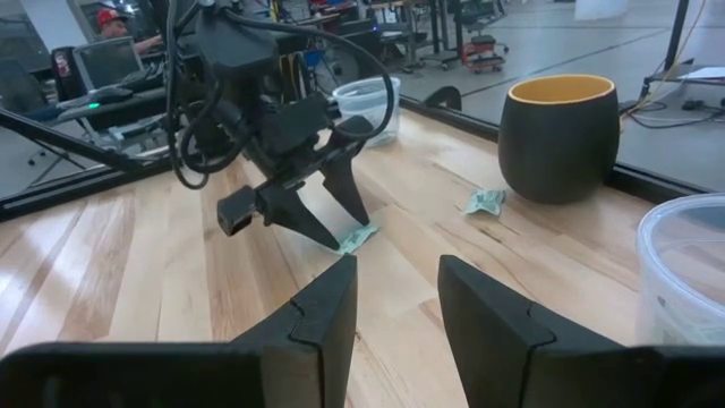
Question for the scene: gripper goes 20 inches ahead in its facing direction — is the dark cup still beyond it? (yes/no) No
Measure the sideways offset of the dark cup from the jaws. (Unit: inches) right 6.1
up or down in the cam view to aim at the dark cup up
